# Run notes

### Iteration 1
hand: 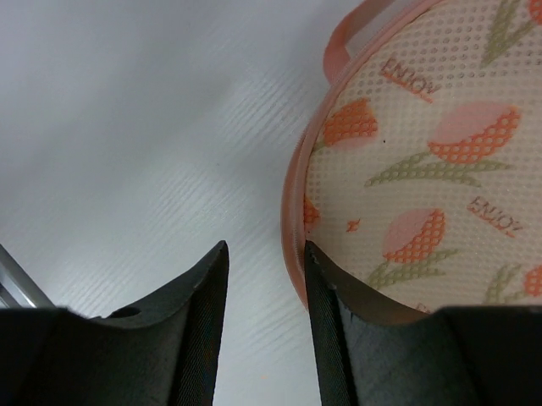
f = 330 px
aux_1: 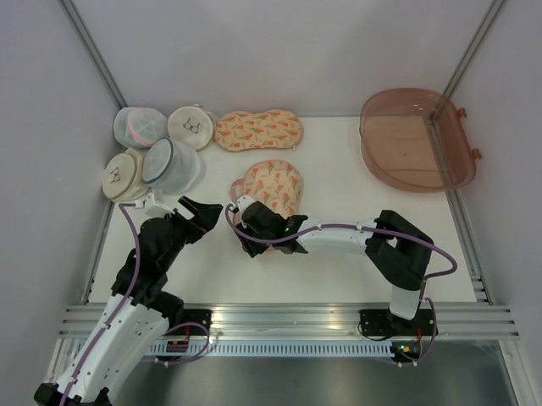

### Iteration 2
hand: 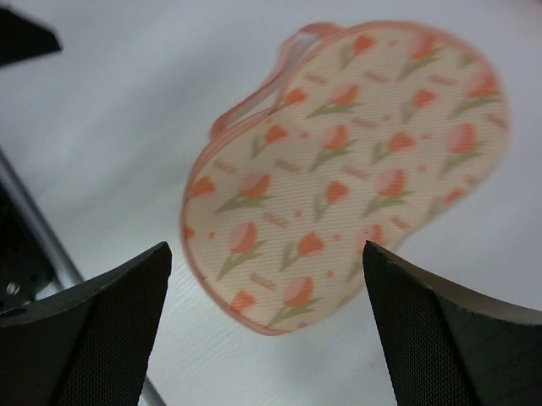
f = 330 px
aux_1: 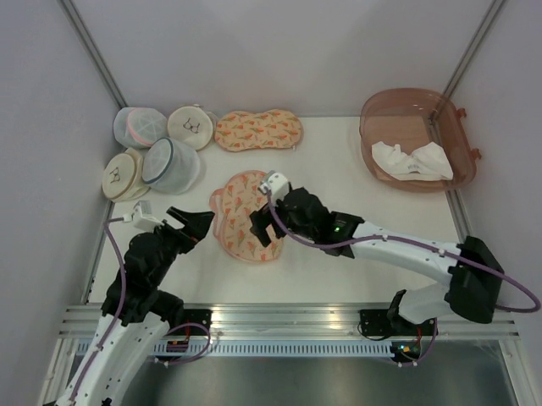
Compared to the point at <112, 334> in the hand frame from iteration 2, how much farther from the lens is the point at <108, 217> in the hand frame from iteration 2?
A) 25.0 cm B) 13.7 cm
A) 25.0 cm

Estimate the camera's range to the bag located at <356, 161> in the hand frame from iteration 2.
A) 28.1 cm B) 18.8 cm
A) 28.1 cm

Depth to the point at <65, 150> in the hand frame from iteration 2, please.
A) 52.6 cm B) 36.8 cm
B) 36.8 cm

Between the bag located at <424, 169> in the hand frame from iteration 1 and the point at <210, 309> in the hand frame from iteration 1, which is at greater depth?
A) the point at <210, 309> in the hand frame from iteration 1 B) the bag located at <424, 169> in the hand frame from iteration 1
B) the bag located at <424, 169> in the hand frame from iteration 1

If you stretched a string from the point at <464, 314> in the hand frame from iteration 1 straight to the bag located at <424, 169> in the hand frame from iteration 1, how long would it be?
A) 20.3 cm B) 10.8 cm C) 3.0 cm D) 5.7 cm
B) 10.8 cm

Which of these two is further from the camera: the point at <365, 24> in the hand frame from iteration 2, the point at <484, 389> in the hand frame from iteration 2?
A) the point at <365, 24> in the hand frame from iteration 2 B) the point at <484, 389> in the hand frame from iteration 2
A) the point at <365, 24> in the hand frame from iteration 2

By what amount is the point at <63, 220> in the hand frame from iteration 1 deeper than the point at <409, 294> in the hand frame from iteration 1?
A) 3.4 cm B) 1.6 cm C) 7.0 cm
C) 7.0 cm

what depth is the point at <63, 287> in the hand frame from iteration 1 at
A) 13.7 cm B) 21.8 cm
B) 21.8 cm

